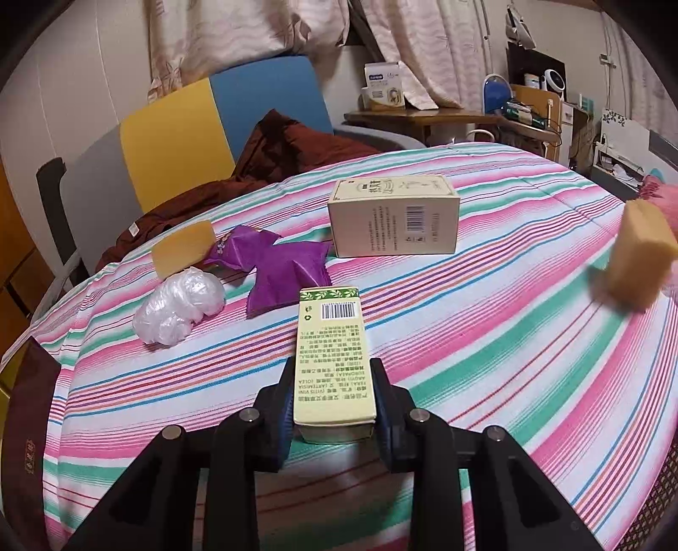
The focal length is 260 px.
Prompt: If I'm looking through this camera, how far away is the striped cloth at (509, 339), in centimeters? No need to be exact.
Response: 12 cm

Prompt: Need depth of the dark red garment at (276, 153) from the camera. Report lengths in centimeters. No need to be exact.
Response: 67 cm

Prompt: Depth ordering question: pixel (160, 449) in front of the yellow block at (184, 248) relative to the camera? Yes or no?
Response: Yes

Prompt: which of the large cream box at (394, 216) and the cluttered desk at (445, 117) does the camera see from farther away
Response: The cluttered desk

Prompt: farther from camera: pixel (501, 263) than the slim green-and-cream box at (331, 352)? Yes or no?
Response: Yes

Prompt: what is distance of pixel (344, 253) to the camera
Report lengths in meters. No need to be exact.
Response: 0.21 m

